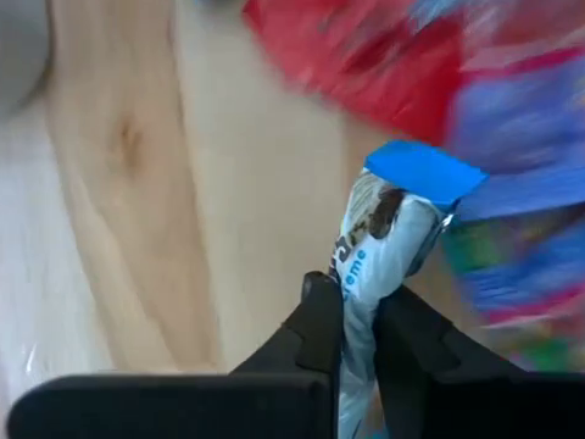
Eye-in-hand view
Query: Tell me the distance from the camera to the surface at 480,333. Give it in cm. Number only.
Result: 11.7
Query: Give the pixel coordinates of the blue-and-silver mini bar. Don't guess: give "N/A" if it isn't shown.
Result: 382,232
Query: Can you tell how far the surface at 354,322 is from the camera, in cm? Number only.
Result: 8.9
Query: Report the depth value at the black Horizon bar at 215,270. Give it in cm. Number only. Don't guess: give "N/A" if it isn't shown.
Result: N/A
